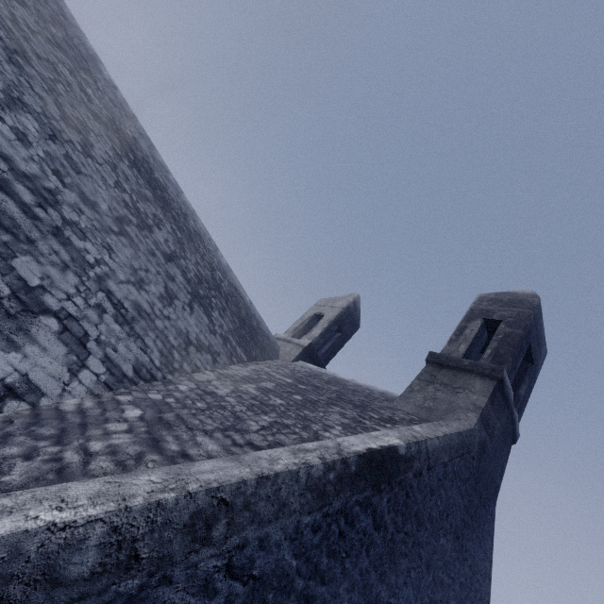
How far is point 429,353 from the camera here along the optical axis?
6.14 metres

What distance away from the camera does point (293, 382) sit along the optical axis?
19.6 feet

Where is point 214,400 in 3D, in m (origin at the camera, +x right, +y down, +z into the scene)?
(-1.16, 1.30, 4.00)

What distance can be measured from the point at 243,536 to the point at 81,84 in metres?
7.88

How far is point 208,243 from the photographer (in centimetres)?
822

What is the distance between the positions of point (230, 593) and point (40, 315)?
3.20 meters

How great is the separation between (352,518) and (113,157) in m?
6.86

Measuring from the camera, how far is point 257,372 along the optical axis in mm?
6359

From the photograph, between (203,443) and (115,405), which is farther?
(115,405)

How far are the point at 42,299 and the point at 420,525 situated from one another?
4.94m

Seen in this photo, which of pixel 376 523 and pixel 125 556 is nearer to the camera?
pixel 125 556

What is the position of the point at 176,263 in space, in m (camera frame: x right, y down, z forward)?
(-2.57, -0.78, 6.16)

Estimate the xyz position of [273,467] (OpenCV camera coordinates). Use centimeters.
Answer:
(-20, 116, 211)

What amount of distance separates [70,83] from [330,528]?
25.8ft

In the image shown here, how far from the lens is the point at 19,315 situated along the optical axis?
9.98 ft

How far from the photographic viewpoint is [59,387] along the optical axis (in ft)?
10.3

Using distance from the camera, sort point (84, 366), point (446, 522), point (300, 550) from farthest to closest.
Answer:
point (446, 522) → point (84, 366) → point (300, 550)

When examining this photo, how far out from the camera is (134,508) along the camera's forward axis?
58.3 inches

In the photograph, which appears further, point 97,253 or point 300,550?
point 97,253

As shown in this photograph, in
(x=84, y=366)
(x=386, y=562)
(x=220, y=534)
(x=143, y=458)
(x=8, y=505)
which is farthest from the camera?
(x=84, y=366)

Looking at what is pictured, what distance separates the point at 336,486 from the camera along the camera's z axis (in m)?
2.40

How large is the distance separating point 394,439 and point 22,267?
4.42 meters

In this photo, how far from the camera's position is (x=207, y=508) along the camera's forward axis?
67.3 inches
